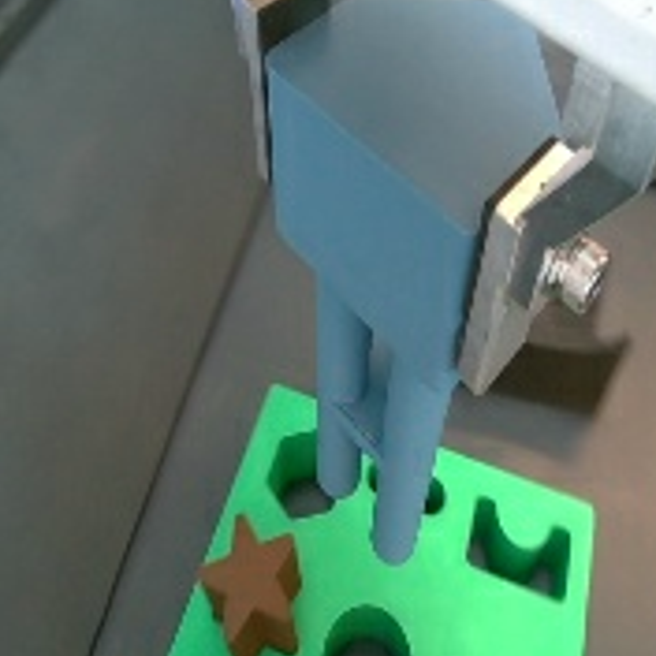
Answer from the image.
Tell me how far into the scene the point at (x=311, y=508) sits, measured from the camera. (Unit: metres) Depth: 0.432 m.
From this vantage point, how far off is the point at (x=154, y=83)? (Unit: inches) About 20.5 in.
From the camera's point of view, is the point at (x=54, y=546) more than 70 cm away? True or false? False.
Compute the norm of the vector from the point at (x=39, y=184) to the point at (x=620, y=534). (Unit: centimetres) 46.3 cm
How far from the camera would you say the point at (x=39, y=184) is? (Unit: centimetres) Maybe 42.7 cm.
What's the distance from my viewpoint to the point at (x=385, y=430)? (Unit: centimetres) 18.5 cm.
